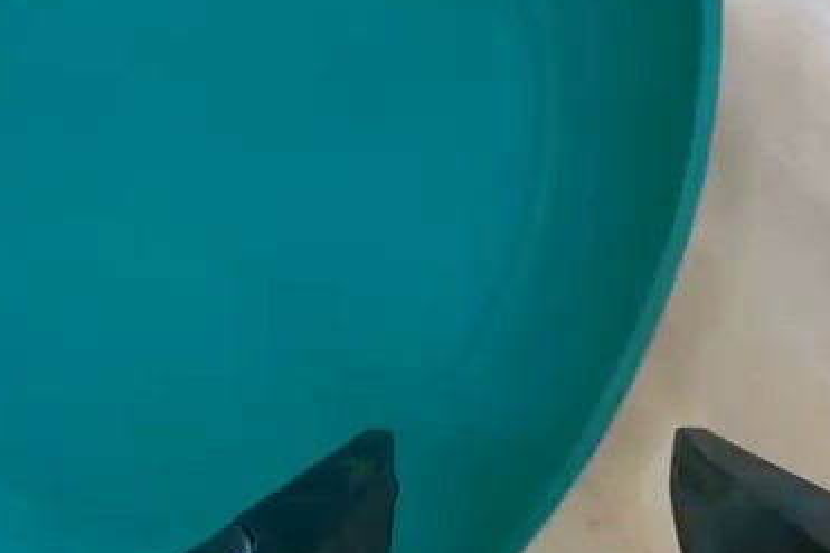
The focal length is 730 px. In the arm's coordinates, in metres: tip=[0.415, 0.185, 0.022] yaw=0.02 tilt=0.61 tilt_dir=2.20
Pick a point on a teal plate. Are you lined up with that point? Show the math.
Teal plate: pixel (236, 195)
Spot straight below the gripper: (608, 451)
Error right in the picture ≈ -0.085 m
Error up in the picture ≈ 0.058 m
Picture right, in the arm's axes = (cos(yaw), sin(yaw)) = (cos(0.02), sin(0.02)) = (1.000, 0.020)
Picture up, in the arm's axes = (-sin(yaw), cos(yaw)) = (-0.020, 1.000)
Move = error right × picture right + error up × picture up = -0.085 × (1.000, 0.020) + 0.058 × (-0.020, 1.000) = (-0.086, 0.056) m
Target = tip + move = (0.415, 0.185) + (-0.086, 0.056) = (0.329, 0.241) m
Length of the move = √((-0.086)² + 0.056²) = 0.103 m
Lined up (within 0.02 m)? 0.103 ≥ 0.02, so no
